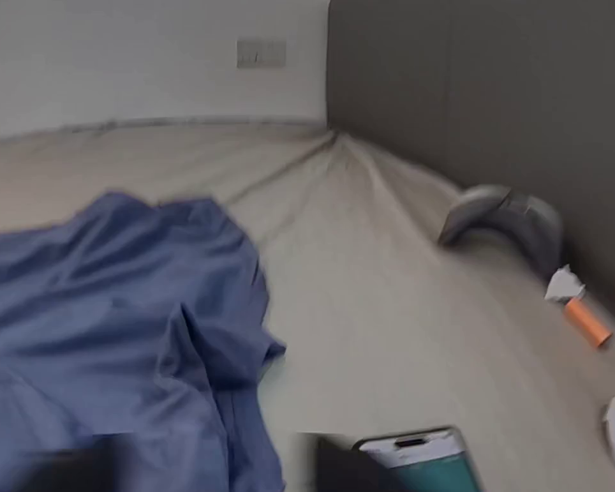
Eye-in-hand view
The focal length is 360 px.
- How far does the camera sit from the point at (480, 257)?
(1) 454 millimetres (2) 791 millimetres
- 1
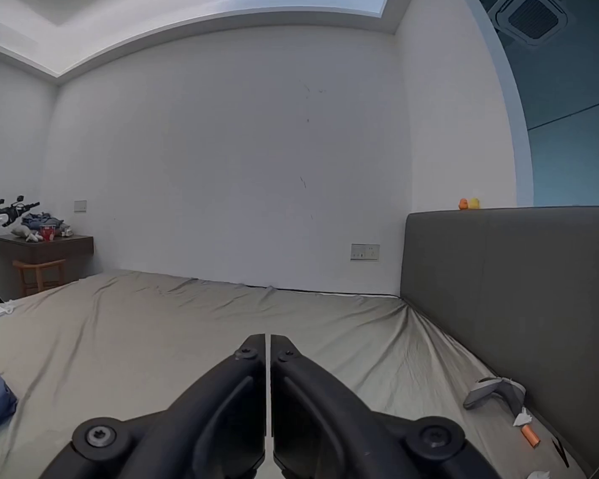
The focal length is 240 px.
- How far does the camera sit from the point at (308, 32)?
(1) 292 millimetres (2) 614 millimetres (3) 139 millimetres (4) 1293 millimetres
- 4
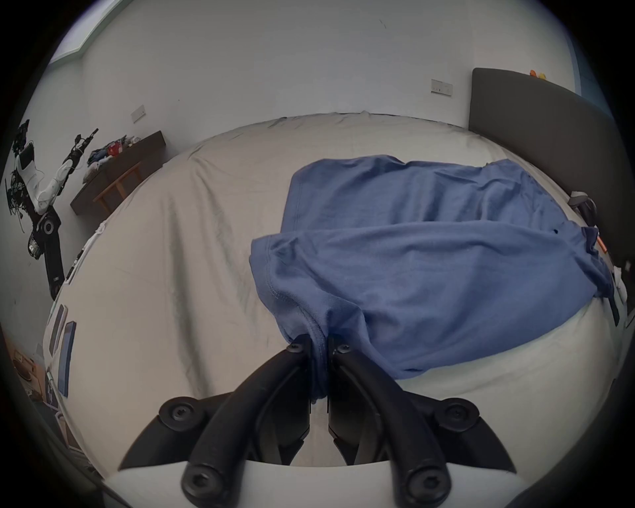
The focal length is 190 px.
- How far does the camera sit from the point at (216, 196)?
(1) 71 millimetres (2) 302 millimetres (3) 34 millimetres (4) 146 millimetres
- 2
